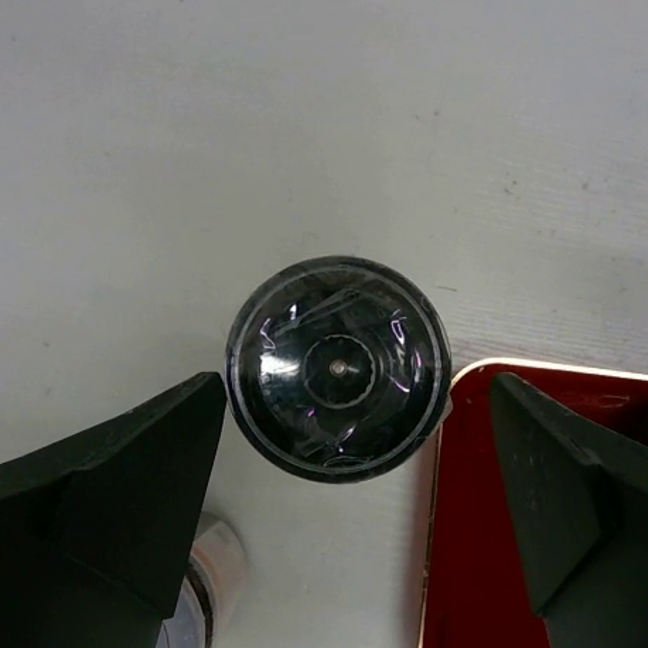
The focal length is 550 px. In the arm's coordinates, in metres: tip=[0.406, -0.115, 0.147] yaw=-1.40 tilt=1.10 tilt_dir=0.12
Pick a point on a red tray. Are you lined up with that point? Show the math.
Red tray: at (477, 613)
Where the gripper would land if lowered straight down: (353, 386)
Gap right in the picture ~ 0.068 m
Gap up in the picture ~ -0.095 m
Picture right, in the arm's axes = (cos(yaw), sin(yaw)) = (cos(-1.40), sin(-1.40)) = (0.170, -0.985)
Picture up, in the arm's axes = (-sin(yaw), cos(yaw)) = (0.985, 0.170)
Move = gap right * picture right + gap up * picture up = 0.068 * (0.170, -0.985) + (-0.095) * (0.985, 0.170) = (-0.082, -0.083) m
Goal = tip + move = (0.406, -0.115) + (-0.082, -0.083) = (0.324, -0.198) m
Distance to move = sqrt((-0.082)**2 + (-0.083)**2) = 0.117 m
Lined up (within 0.02 m)? 0.117 >= 0.02, so no
